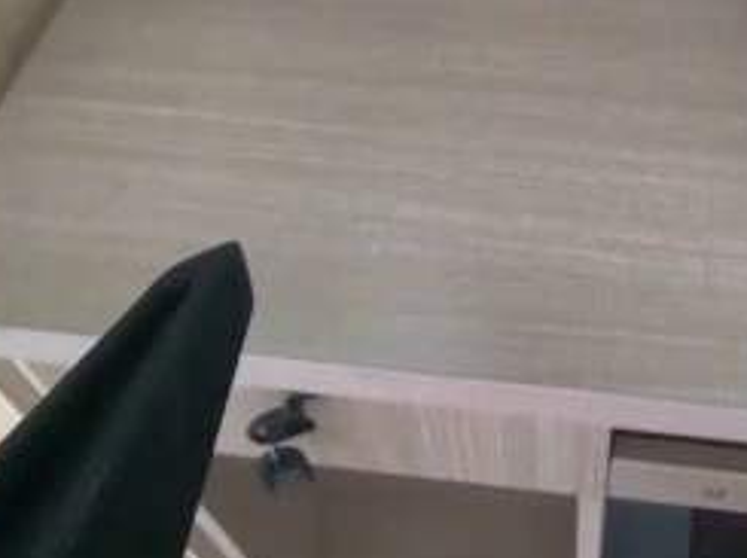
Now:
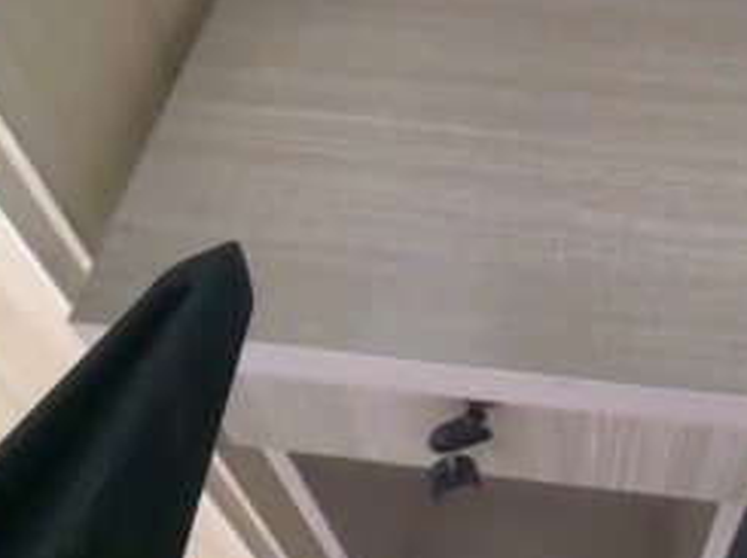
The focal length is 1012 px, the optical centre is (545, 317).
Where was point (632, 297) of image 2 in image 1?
[442, 288]
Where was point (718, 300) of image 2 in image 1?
[526, 290]
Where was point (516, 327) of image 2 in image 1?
[323, 318]
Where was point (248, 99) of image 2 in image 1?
[85, 94]
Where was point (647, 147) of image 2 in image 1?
[475, 140]
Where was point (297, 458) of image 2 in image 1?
hidden
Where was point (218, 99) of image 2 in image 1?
[55, 94]
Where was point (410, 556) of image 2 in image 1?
[325, 552]
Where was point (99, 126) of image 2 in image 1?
out of view
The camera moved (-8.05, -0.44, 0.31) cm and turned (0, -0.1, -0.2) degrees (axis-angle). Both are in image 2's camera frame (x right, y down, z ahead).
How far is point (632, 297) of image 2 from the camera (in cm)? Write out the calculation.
Same point in image 1: (442, 288)
Lens distortion: small
Without the rotation = (442, 288) rotated by (0, 0.1, 0.2) degrees = (444, 288)
Parallax in x = 444 − 632 = -188 px
Pixels from centre = 444 − 545 = -101 px
Depth = (focal length × move right − pixels from centre × move ahead) / parallax = (1012 × (-8.05) − (-101) × 0.31) / (-188) = (-8146.6 − (-31.31)) / (-188) = -8115.29 / (-188) = 43.2 cm
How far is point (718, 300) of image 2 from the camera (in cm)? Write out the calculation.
Same point in image 1: (526, 290)
Lens distortion: small
Without the rotation = (526, 290) rotated by (0, 0.1, 0.2) degrees = (528, 290)
Parallax in x = 528 − 718 = -190 px
Pixels from centre = 528 − 545 = -17 px
Depth = (focal length × move right − pixels from centre × move ahead) / parallax = (1012 × (-8.05) − (-17) × 0.31) / (-190) = (-8146.6 − (-5.27)) / (-190) = -8141.33 / (-190) = 42.8 cm
